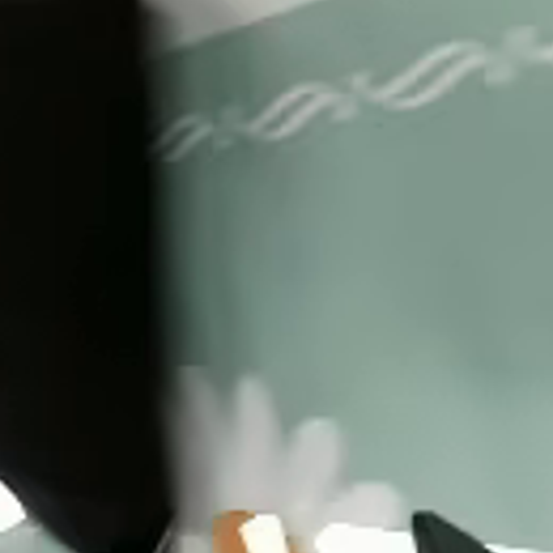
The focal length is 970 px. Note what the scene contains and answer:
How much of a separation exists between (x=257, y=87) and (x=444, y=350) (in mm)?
73

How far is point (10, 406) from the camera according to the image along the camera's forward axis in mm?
281

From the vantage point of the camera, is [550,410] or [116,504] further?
[116,504]

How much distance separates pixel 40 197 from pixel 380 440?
0.365 feet

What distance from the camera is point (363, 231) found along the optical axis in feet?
0.709

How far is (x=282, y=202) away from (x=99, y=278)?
0.063m

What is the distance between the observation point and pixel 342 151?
0.214 metres

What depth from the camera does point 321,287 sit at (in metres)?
0.228

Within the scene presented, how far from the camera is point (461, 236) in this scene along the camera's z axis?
0.200 m

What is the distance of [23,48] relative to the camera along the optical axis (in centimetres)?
25.6

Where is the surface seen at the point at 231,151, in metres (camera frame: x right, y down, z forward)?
(-0.011, -0.030, 0.236)

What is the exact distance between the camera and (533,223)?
189 millimetres

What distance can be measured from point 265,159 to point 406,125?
0.040m

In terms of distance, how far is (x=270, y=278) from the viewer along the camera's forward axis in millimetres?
239

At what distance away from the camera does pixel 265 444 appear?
0.843 feet

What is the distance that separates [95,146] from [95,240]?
25 millimetres

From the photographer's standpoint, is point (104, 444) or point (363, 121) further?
point (104, 444)

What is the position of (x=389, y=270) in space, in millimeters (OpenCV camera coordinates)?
(25, -1, 214)

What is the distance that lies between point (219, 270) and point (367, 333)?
0.155 ft

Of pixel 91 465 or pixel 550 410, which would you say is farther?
pixel 91 465

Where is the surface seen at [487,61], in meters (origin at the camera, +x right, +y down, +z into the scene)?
(0.040, -0.040, 0.187)
